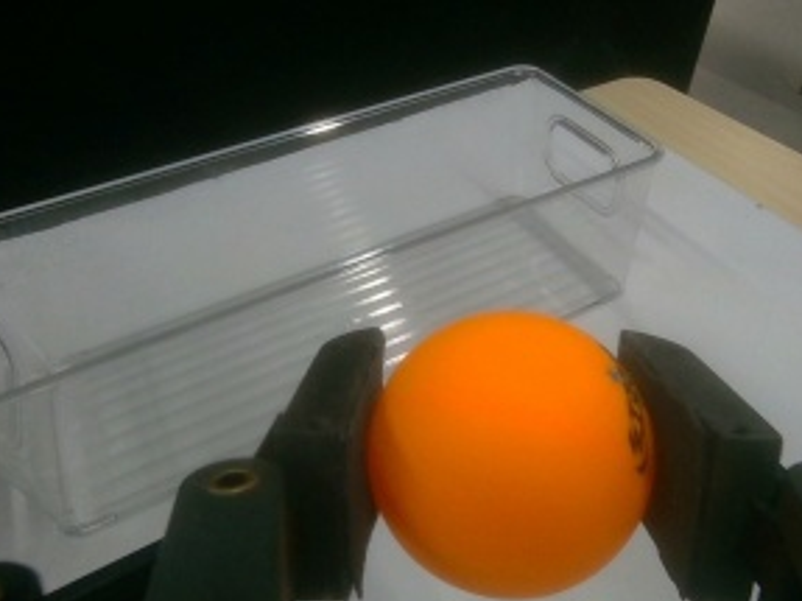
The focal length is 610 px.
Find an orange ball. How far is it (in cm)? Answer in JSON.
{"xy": [507, 440], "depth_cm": 6.5}
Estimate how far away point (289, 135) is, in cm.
25.5
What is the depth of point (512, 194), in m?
0.336
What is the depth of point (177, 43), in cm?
87.6
